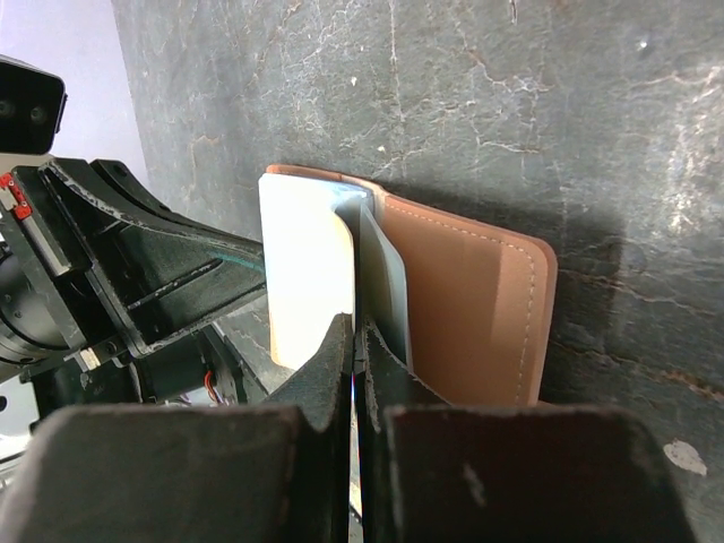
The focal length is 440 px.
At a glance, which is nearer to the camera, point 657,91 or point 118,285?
point 657,91

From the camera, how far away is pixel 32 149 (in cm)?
22.7

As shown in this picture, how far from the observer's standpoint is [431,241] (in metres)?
0.128

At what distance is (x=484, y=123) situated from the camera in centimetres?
10.9

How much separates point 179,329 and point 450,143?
15.8 cm

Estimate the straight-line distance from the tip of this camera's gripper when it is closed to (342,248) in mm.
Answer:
31

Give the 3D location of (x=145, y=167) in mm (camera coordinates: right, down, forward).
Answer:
(-284, -139, 582)

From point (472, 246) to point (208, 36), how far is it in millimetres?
230

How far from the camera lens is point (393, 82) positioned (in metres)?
0.133

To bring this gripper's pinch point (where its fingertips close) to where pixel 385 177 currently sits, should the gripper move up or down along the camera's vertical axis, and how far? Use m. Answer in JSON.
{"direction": "up", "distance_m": 0.050}

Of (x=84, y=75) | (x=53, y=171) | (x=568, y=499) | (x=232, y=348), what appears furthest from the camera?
(x=84, y=75)

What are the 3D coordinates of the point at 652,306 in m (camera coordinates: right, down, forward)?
(0.057, 0.006, 0.086)

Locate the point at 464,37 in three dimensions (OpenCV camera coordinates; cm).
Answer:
(2.5, -5.7, 10.7)

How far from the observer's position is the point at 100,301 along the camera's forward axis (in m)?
0.209

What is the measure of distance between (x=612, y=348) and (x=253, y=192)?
0.685ft

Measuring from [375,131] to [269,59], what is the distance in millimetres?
86

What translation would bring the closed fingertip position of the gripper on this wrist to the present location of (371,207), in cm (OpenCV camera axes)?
(0.6, -4.0, 0.3)

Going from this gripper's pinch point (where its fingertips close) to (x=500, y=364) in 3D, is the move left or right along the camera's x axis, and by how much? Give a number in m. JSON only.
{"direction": "right", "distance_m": 0.038}

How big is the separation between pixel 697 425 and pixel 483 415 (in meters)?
0.077

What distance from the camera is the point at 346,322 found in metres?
0.138

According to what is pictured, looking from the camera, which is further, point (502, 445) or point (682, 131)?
point (682, 131)

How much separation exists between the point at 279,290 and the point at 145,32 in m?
0.340

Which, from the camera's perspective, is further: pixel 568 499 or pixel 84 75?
pixel 84 75

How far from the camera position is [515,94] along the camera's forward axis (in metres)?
0.099

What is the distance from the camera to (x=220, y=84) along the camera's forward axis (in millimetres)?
263

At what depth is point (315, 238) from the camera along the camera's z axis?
17.4 centimetres

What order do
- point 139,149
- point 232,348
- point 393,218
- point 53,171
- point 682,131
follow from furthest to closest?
point 139,149 > point 232,348 > point 53,171 > point 393,218 > point 682,131
